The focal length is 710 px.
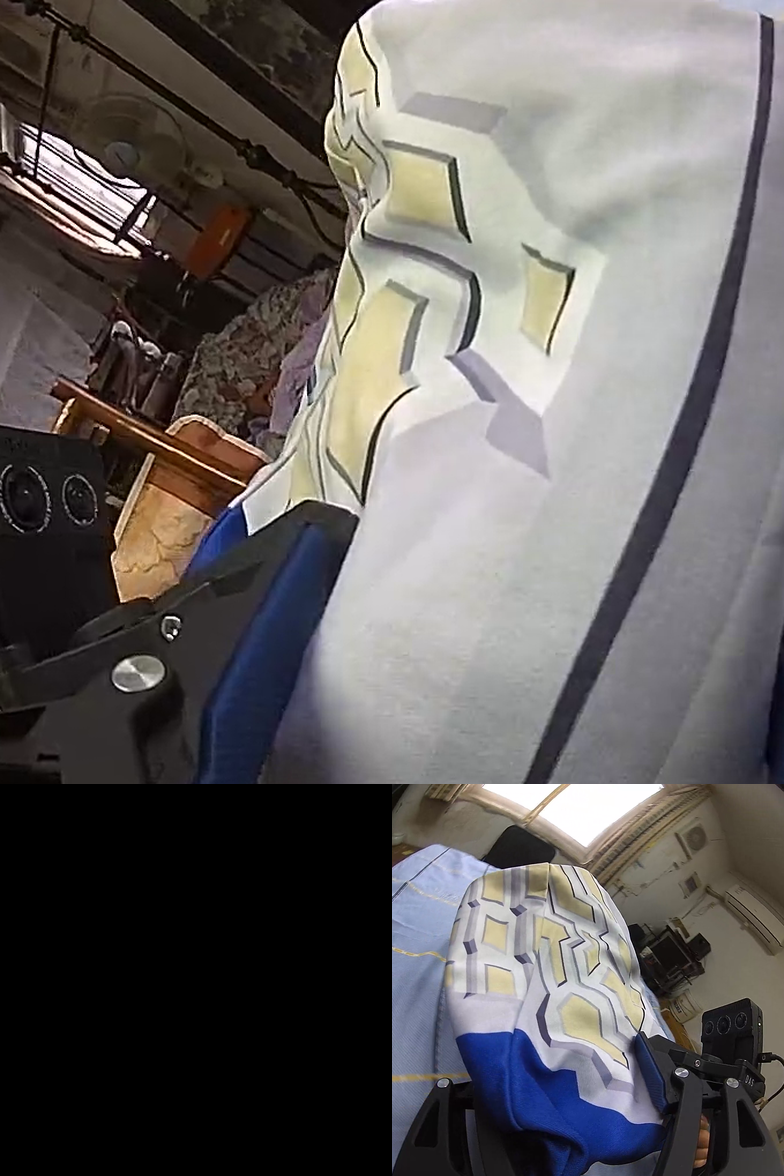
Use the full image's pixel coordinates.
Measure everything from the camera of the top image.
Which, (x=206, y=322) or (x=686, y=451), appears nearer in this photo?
(x=686, y=451)

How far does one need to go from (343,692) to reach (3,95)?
3518 millimetres

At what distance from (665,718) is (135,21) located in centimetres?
229.6

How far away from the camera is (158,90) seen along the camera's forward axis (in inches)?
82.81

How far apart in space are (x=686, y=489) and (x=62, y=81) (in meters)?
2.988

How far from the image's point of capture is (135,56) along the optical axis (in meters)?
2.038

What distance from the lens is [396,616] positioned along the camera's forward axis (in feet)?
0.304

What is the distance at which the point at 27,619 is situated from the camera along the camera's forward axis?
0.608ft

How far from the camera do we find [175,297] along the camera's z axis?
3788 mm

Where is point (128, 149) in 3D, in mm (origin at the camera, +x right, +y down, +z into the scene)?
(-930, -804, 2225)

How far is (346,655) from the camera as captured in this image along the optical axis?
9.4 cm

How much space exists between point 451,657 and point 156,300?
4194 mm

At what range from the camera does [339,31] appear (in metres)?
1.576

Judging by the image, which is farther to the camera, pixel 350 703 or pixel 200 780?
pixel 350 703

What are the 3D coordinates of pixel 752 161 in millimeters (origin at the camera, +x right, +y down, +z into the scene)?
(53, -35, 92)

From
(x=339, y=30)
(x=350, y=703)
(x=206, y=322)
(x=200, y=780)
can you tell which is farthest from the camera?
(x=206, y=322)

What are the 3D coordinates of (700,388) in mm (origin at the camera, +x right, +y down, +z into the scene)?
(40, 0, 87)

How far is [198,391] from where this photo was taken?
9.214 ft

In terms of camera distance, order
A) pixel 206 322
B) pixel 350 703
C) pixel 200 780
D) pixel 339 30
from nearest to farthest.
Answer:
1. pixel 200 780
2. pixel 350 703
3. pixel 339 30
4. pixel 206 322

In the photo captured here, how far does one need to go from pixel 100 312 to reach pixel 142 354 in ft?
2.430

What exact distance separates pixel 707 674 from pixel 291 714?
58mm

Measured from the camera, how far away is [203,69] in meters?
1.948
